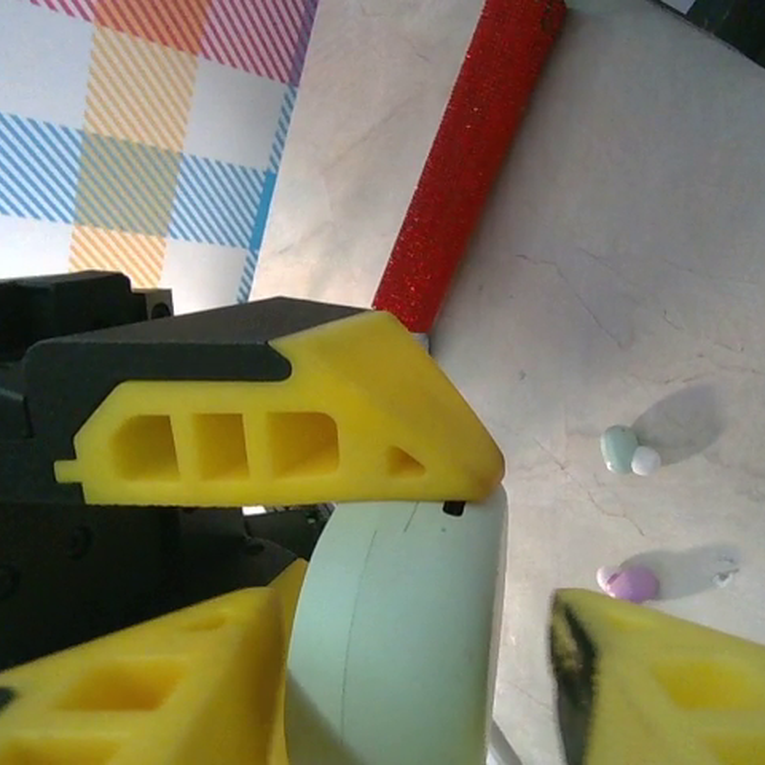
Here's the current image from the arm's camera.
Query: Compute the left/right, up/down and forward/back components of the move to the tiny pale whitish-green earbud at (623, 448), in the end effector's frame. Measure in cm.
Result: 9.2 centimeters right, 7.1 centimeters down, 16.2 centimeters forward
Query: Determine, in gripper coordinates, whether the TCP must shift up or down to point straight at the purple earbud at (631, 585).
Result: down
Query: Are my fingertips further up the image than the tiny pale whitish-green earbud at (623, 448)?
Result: nope
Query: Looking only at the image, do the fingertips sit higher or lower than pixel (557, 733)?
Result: higher
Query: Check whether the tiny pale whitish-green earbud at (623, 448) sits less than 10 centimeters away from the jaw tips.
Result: nope
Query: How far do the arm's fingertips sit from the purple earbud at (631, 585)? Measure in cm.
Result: ~20.6 centimeters
